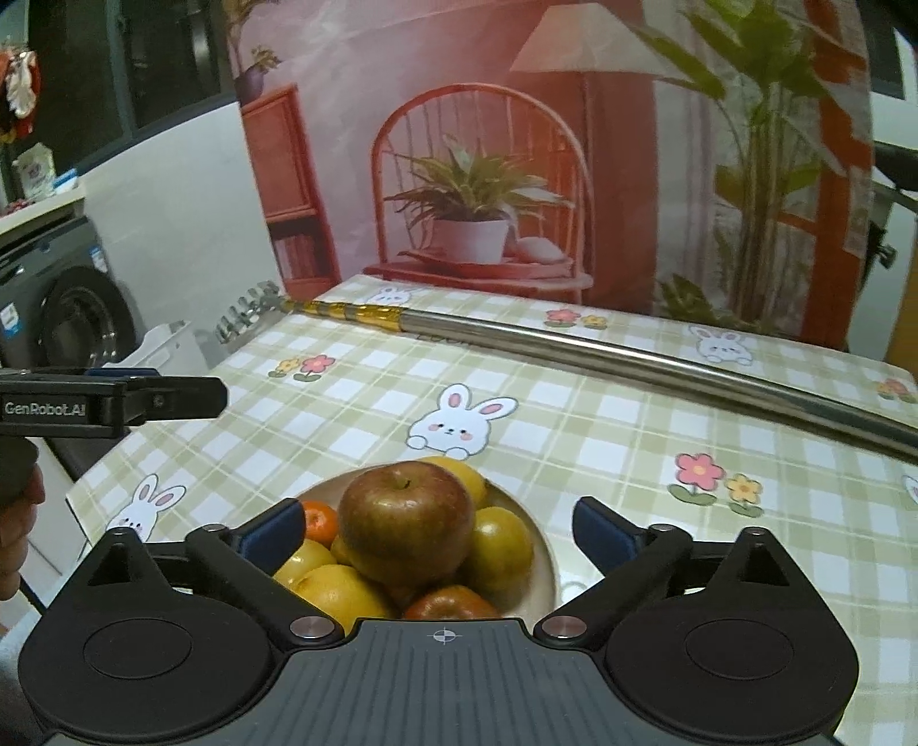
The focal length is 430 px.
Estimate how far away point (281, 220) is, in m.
0.88
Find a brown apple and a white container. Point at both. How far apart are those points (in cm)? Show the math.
Brown apple: pixel (406, 519), depth ≈ 17.9 cm
White container: pixel (170, 348), depth ≈ 109.7 cm
Offset in the image plane ≈ 82.1 cm
Depth offset = 109.7 - 17.9 = 91.8 cm
Straight-line distance = √(offset in the image plane² + depth offset²) = √(82.1² + 91.8²) = 123.2 cm
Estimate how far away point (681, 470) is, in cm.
28.7
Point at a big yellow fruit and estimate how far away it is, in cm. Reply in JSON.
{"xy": [339, 591], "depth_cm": 18.2}
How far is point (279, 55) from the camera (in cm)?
62.1
